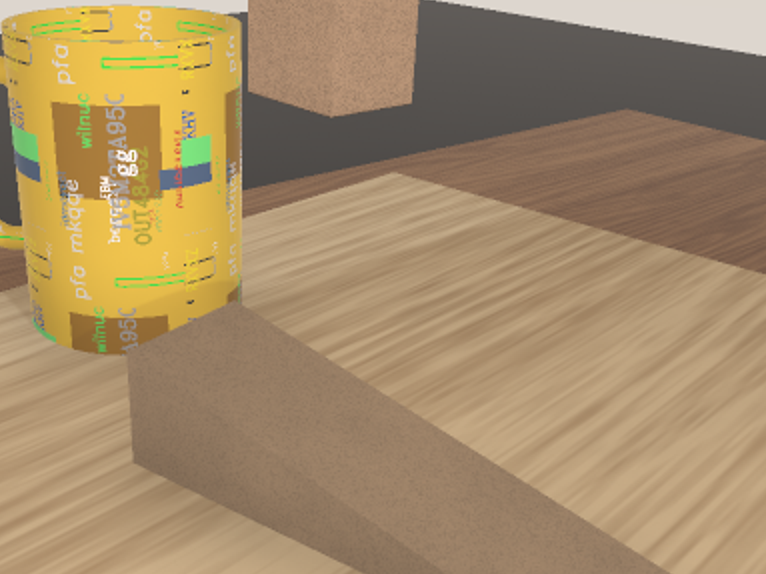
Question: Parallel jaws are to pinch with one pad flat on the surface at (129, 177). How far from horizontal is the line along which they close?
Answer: approx. 0°

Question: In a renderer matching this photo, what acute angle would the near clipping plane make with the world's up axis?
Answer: approx. 23°

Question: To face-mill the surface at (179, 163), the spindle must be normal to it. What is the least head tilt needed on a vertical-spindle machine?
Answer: approx. 90°

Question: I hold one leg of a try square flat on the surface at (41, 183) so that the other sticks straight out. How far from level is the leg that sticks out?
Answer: approx. 0°

